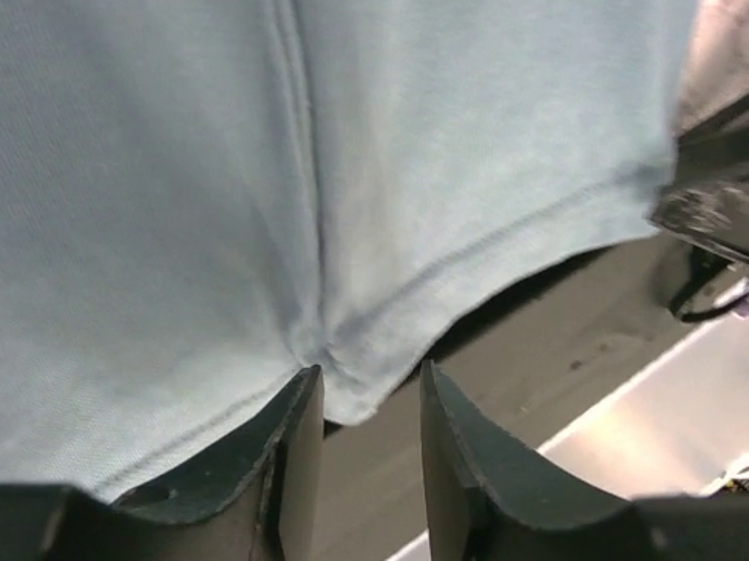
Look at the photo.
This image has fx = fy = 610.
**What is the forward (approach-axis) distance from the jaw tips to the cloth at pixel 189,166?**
approximately 0.8 in

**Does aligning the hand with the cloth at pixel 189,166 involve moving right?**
no

